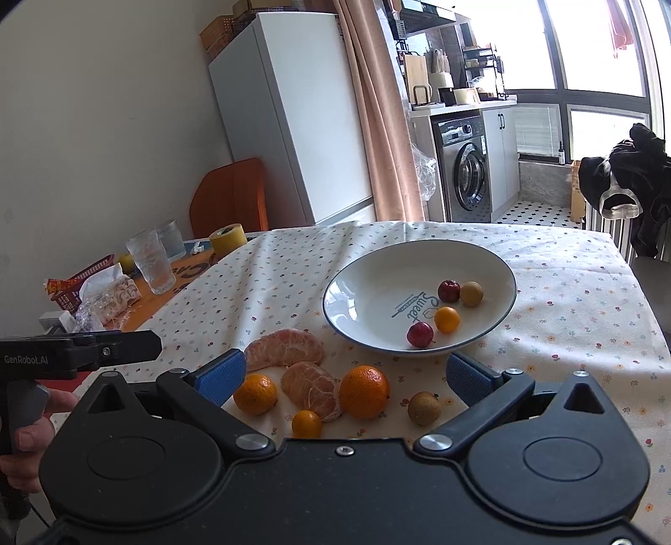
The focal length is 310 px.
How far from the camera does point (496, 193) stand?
210.9 centimetres

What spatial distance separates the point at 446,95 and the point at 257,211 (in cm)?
150.4

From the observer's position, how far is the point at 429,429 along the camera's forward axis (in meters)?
0.214

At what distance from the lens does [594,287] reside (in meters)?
0.286

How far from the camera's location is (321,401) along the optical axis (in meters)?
0.246

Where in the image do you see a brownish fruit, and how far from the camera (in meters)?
(424, 408), 0.212 meters

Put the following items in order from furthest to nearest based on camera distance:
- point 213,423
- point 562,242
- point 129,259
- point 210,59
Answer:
1. point 210,59
2. point 129,259
3. point 562,242
4. point 213,423

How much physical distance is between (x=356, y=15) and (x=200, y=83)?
0.794 meters

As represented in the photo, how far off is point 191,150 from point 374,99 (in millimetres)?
867

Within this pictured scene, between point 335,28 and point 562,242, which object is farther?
point 335,28

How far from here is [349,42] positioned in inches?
40.55

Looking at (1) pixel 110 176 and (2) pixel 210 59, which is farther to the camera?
(2) pixel 210 59

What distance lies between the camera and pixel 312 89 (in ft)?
3.343

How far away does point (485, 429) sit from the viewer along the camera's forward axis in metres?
0.060

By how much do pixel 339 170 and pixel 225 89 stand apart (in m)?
0.673

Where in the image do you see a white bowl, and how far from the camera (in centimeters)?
[361, 285], 38.5 centimeters

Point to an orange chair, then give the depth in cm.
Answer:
(231, 197), 126.1 cm

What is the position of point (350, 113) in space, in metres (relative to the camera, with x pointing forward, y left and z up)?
(1.160, -0.023, 0.666)

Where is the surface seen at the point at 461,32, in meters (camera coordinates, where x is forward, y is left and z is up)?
(2.059, -1.066, 2.240)

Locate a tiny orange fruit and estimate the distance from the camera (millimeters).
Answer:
[306, 424], 225 millimeters

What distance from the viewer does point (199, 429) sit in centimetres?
6.1
